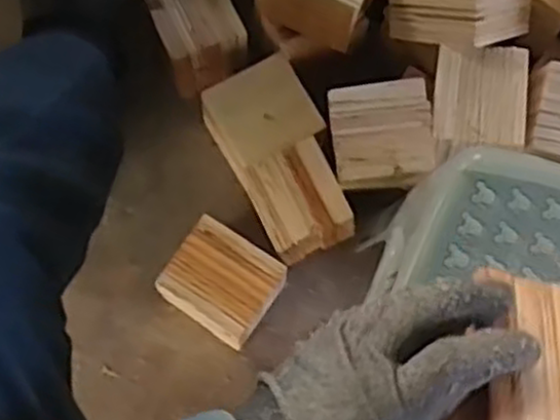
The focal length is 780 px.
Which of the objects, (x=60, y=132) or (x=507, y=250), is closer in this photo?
(x=507, y=250)

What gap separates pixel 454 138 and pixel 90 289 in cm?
41.2

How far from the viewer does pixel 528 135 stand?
69.5 centimetres

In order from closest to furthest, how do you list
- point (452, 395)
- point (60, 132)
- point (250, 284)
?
1. point (452, 395)
2. point (60, 132)
3. point (250, 284)

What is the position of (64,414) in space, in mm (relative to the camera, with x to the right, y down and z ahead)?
(-115, 109, 420)

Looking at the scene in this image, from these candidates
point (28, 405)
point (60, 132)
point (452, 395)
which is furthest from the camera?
point (60, 132)

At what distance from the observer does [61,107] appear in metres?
0.633

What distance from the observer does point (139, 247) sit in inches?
33.74

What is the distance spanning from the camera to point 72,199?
0.610 meters

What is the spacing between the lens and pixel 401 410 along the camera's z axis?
0.359 meters

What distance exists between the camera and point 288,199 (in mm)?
751

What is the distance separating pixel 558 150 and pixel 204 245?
13.10 inches

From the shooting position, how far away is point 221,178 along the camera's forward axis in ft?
2.910

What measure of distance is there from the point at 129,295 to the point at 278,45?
12.16 inches

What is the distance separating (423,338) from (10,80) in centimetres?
42.1

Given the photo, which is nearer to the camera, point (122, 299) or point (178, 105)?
point (122, 299)

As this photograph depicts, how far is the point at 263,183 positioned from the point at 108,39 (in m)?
0.243

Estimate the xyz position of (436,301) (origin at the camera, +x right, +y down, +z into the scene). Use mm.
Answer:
(76, 45, 385)

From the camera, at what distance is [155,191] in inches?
34.87

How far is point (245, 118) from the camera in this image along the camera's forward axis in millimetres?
795

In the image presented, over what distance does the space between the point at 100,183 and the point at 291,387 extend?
1.220 feet

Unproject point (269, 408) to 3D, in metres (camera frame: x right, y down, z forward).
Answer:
(-0.005, 0.099, 0.392)

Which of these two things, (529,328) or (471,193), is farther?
(471,193)
